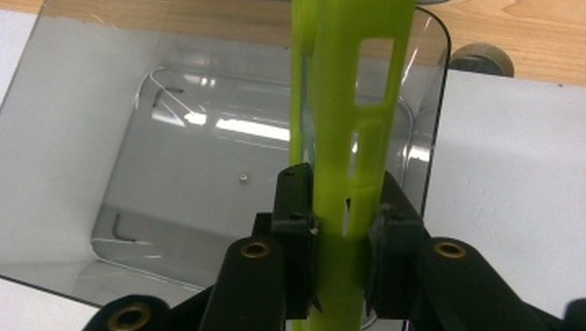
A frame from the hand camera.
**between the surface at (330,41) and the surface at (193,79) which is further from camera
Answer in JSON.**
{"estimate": "surface at (193,79)"}

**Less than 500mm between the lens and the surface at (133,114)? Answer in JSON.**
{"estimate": true}

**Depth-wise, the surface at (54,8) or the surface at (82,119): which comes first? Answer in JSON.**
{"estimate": "surface at (54,8)"}

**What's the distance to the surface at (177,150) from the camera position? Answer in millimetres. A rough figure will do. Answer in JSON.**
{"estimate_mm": 282}

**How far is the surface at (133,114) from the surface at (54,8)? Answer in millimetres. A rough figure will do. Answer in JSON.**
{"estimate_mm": 99}

